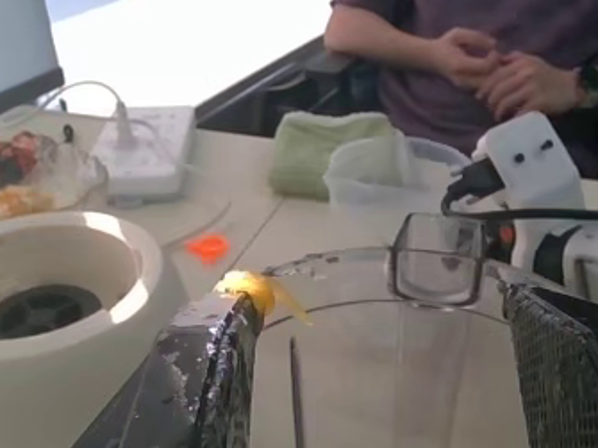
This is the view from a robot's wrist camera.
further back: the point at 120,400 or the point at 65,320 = point at 65,320
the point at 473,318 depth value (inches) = 9
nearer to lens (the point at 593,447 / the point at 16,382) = point at 593,447
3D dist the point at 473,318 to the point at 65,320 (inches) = 6
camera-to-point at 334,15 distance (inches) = 44
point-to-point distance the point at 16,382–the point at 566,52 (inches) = 38
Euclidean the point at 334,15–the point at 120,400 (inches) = 43
